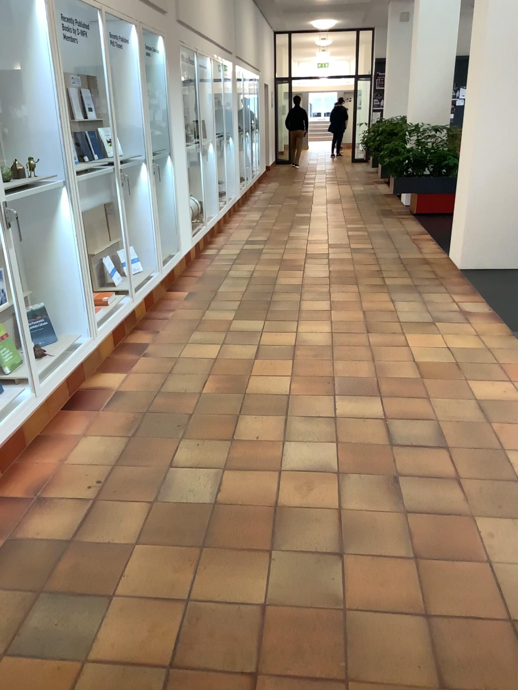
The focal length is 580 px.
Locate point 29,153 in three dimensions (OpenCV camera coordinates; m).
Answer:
(-1.29, -1.04, 3.24)

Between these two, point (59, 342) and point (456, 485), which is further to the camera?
point (59, 342)

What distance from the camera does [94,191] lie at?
14.9ft

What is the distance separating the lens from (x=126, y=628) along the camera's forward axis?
177 cm

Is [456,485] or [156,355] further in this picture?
[156,355]

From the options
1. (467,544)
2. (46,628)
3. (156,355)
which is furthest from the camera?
(156,355)

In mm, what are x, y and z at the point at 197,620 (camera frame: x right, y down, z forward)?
(-189, 878, 1786)

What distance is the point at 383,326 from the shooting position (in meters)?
4.18

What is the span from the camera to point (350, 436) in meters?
2.79

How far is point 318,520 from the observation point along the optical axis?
2.22 meters

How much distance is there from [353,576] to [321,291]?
3281mm

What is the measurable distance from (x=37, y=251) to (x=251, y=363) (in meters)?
1.42

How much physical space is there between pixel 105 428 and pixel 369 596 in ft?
5.22

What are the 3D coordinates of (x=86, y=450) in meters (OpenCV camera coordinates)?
(-0.81, 0.54, 2.73)

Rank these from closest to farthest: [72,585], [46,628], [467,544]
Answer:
[46,628] → [72,585] → [467,544]

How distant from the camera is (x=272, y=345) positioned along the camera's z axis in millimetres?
3916

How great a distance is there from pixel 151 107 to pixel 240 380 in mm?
2666

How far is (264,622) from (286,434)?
1144 millimetres

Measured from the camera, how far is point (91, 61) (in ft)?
14.3

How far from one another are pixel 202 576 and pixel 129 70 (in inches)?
155

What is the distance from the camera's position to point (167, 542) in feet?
6.98

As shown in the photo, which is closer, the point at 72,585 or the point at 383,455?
the point at 72,585

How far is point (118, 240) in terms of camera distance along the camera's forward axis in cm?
489
